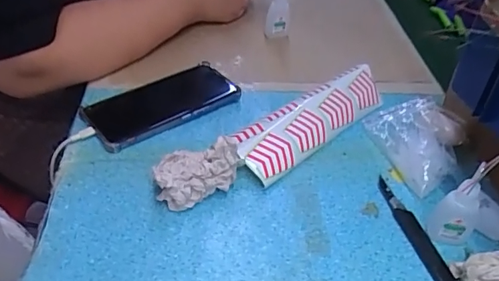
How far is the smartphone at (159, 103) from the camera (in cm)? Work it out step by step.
Edge pixels: (95, 132), (231, 80)
Actual span across the view ≈ 16.5 cm
Span in the image = √((231 - 95)² + (132 - 80)²) = 146 px
Focal length ≈ 460 px
Distance from the camera = focal length · actual span / span in the image = 460 · 16.5 / 146 = 52.0 cm
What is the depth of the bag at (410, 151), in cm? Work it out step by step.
Edge pixels: (369, 115), (428, 194)
Actual span across the view ≈ 10.5 cm
Span in the image = √((428 - 369)² + (194 - 115)²) = 99 px
Distance from the camera = focal length · actual span / span in the image = 460 · 10.5 / 99 = 48.8 cm
